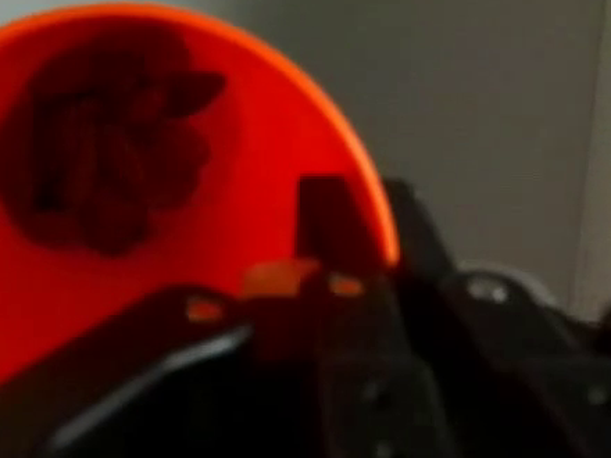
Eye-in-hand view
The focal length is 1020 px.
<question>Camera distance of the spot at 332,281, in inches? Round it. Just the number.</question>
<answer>5</answer>
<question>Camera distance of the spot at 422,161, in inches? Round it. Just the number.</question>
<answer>30</answer>
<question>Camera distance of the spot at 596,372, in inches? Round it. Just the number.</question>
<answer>4</answer>
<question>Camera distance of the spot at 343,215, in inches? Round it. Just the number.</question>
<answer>6</answer>
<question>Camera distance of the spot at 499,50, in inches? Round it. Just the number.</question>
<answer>30</answer>
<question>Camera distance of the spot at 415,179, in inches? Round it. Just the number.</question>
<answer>30</answer>
